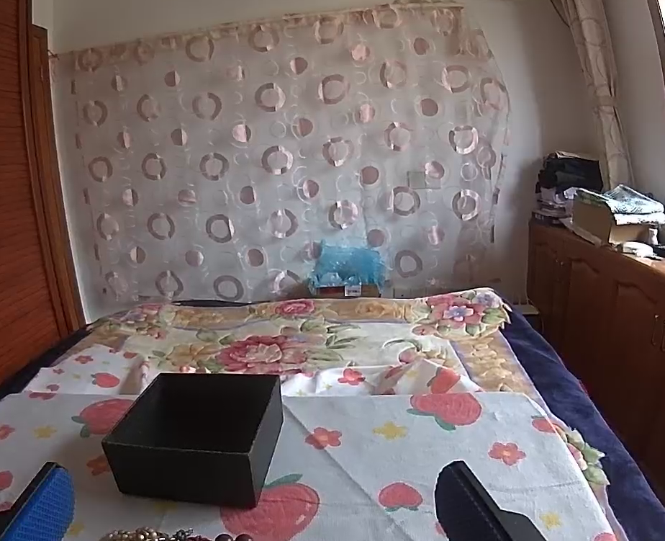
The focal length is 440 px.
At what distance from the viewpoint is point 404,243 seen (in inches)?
88.25

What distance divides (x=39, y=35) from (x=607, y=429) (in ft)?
9.446

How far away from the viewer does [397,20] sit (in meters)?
1.980

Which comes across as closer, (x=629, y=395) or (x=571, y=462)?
(x=571, y=462)

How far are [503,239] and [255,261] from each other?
4.270 feet

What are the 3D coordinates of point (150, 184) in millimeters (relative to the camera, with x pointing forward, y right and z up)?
(2157, -925, 473)

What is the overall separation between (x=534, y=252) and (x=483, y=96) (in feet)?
2.706

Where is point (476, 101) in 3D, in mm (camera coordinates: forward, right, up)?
(2056, 743, 866)

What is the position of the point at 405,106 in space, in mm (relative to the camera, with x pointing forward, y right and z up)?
(2082, 380, 816)

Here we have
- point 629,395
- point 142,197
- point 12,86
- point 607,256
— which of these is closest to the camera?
point 12,86

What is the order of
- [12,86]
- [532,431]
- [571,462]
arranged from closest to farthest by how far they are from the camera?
[571,462] → [532,431] → [12,86]

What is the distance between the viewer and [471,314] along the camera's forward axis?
4.625 feet

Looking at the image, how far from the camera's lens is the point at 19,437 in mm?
384

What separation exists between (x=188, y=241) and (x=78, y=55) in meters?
1.281

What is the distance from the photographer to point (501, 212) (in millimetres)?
2195

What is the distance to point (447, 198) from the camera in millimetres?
2168

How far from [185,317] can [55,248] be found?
21.04 inches

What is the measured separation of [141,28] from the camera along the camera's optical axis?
6.533 feet

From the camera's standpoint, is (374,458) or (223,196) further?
(223,196)

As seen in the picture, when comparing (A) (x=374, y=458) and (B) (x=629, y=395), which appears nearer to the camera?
(A) (x=374, y=458)

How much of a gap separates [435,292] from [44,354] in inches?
71.43

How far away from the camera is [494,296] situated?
1.470 m

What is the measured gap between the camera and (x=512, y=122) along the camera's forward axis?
6.878ft
